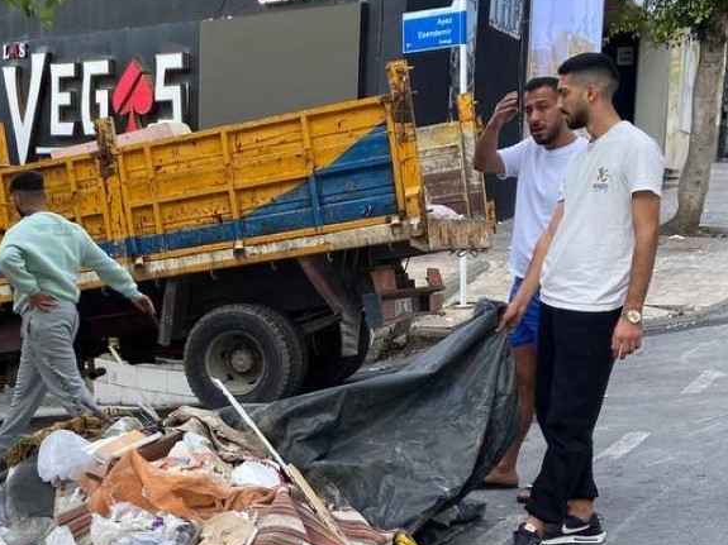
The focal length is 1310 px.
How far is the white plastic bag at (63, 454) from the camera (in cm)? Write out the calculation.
Edges: (36, 458), (96, 458)
Actual size: about 25.7 cm
Size in the image = 96 - 36 = 60 px
Depth = focal length * actual size / size in the image = 1310 * 25.7 / 60 = 561.1 cm
